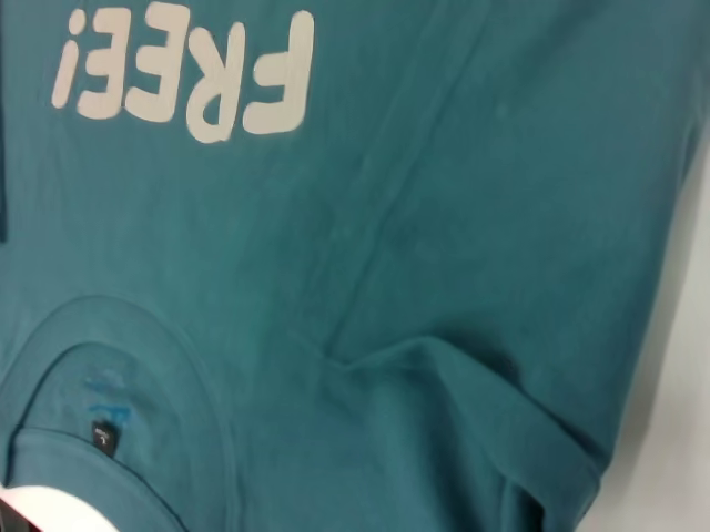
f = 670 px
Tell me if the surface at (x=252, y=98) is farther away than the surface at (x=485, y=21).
Yes.

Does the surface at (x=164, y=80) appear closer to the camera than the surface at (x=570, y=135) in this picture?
No.

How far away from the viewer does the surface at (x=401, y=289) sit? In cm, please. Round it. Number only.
24

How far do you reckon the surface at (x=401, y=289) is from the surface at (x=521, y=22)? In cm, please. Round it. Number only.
10

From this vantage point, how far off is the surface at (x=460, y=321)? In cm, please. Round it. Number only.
23

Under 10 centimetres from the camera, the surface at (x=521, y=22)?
No.

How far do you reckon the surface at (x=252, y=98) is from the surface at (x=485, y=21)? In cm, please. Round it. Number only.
10

